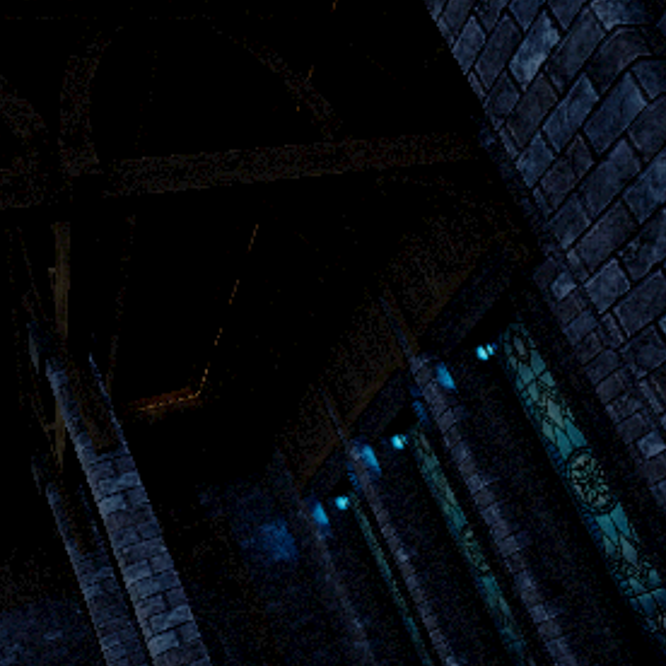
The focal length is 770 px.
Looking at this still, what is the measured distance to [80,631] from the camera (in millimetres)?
14688

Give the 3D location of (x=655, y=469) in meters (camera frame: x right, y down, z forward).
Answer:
(3.32, 1.43, 7.56)

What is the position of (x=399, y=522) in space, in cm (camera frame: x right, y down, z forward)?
(117, 330, 1276)

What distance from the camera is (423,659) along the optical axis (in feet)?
44.8

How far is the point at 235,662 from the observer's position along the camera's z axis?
15.1 m

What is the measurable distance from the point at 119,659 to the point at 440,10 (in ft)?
33.7

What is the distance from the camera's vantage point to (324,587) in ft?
52.4

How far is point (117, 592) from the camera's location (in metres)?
11.8

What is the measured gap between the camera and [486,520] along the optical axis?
1028 centimetres

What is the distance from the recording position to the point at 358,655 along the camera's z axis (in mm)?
15158

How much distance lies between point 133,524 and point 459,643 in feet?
20.5

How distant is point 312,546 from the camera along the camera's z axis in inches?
633

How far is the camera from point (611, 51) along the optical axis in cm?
345

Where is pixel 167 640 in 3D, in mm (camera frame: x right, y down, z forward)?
(-1730, 3300, 7896)
